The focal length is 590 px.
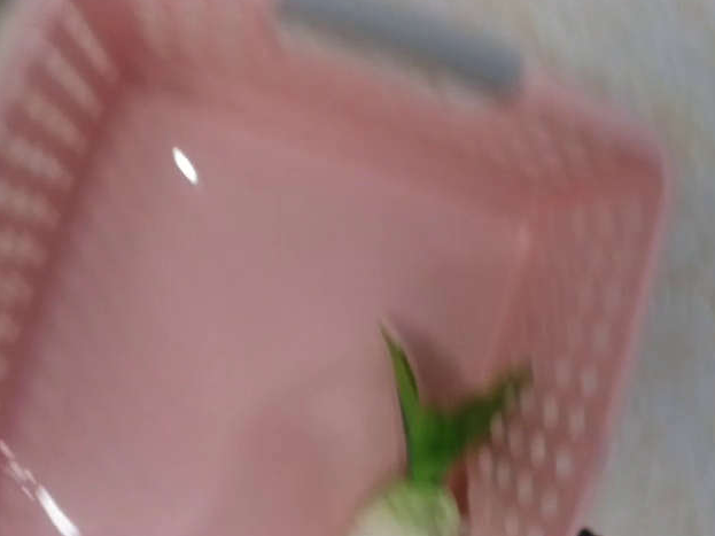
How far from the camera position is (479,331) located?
24.7 centimetres

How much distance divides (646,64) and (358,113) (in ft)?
0.547

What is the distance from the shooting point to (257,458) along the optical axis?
0.744ft

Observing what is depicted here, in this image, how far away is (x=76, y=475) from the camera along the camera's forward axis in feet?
0.695

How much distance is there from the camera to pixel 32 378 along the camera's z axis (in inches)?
8.24

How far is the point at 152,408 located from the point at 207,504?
0.045 metres

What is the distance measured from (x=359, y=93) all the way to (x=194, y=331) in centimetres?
11.0

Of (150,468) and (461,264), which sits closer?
(150,468)

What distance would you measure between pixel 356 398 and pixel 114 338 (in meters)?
0.099

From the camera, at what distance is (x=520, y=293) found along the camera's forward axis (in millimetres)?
247

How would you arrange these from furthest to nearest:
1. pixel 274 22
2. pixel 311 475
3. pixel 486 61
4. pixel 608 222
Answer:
pixel 486 61 > pixel 311 475 > pixel 608 222 > pixel 274 22

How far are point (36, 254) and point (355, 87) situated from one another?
0.131m

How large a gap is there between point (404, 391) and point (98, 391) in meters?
0.120

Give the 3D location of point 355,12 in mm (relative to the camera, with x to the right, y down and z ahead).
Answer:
(-1, -112, 245)

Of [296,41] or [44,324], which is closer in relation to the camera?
[296,41]

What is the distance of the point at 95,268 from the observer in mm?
216

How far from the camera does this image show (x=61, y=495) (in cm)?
21.0

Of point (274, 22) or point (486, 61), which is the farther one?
point (486, 61)

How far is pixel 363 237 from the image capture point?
23.8cm

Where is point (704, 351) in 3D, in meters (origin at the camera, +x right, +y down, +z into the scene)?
(0.182, 0.044, 0.280)

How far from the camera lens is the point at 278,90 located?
0.219 meters

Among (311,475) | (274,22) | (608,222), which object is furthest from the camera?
(311,475)

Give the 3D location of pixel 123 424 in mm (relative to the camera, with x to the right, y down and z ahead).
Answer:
(-92, 61, 216)
